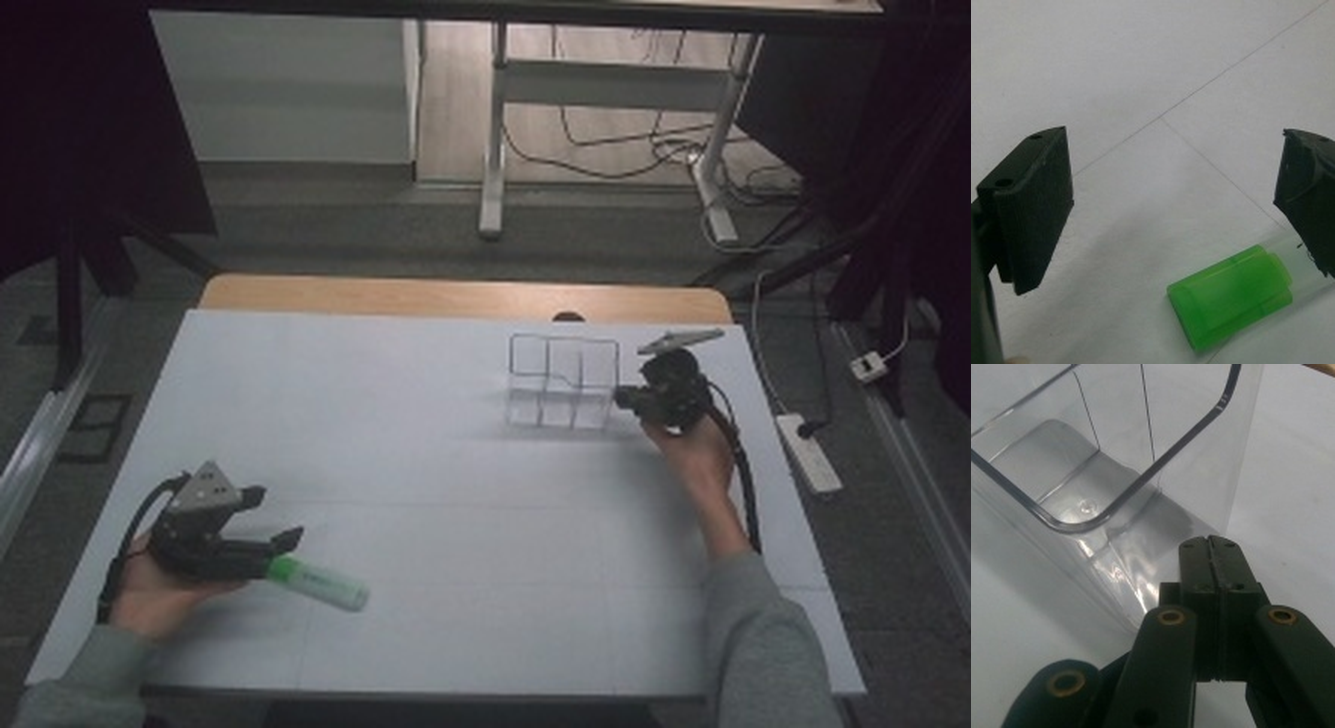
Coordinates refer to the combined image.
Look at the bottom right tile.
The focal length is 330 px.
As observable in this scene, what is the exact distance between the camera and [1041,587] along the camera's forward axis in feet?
0.49

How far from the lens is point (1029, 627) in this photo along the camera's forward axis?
0.14 m

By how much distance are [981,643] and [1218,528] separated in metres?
0.11

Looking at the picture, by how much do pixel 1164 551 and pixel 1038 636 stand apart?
6.3 centimetres

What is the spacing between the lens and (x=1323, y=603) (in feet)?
0.43

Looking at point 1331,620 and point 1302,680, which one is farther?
point 1331,620

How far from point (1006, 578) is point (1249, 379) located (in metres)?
0.18

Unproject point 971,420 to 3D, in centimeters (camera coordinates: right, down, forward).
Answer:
(-10.6, -7.3, 20.0)

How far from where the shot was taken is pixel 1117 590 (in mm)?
133

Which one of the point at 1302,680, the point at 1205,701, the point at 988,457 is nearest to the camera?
the point at 1302,680

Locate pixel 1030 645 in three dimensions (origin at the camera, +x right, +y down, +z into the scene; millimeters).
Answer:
(-49, 40, 138)

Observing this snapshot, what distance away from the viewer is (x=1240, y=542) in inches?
5.87

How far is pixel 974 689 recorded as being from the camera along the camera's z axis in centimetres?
13.2

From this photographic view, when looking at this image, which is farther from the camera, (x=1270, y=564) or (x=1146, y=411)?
(x=1146, y=411)

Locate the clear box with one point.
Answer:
(1085, 478)

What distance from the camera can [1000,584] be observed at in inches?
5.95

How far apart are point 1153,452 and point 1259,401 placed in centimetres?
7.2

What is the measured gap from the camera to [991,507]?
0.17 metres
